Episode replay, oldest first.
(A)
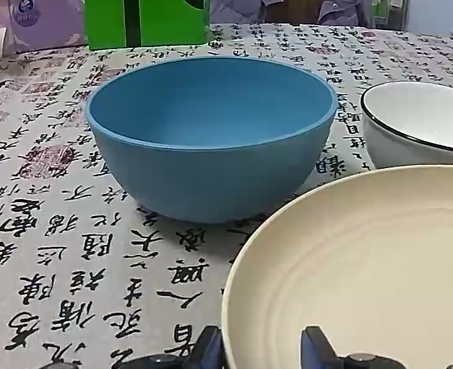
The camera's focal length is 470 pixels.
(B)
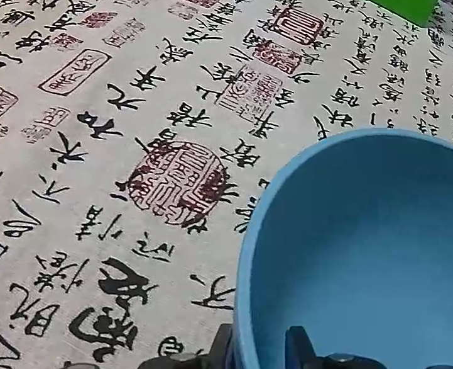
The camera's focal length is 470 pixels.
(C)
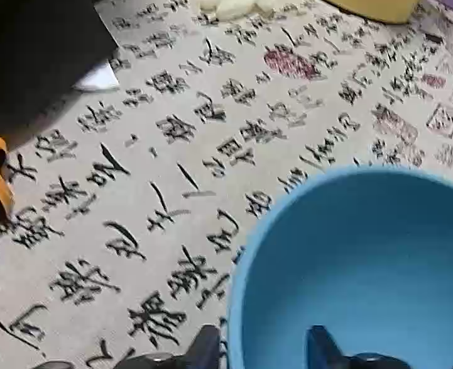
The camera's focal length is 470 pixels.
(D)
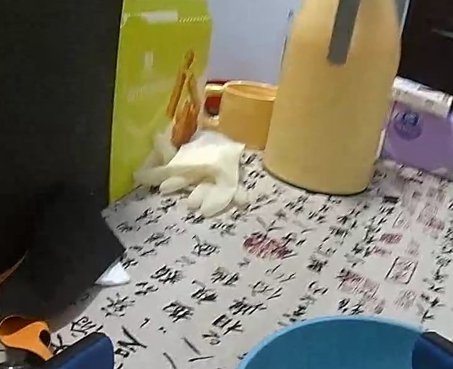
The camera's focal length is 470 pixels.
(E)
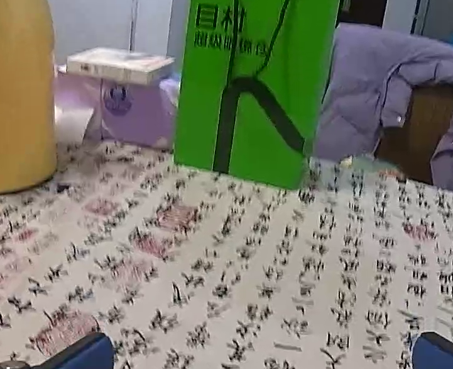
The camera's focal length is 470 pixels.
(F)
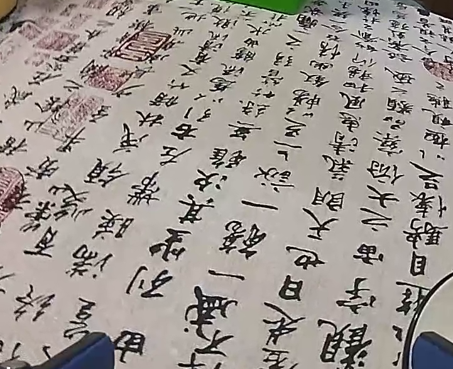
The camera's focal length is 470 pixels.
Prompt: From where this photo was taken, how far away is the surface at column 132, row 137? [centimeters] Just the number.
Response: 31.6

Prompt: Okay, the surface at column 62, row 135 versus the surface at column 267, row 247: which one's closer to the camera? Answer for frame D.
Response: surface at column 62, row 135

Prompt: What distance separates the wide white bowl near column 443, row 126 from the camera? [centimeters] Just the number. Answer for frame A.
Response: 33.4

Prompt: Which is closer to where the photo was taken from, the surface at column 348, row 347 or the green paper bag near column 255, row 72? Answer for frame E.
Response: surface at column 348, row 347

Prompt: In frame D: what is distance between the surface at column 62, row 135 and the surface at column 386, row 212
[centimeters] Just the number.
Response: 37.8

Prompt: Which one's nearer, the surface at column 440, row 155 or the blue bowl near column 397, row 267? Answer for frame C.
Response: blue bowl near column 397, row 267

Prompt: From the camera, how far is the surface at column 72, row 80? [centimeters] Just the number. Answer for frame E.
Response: 66.0

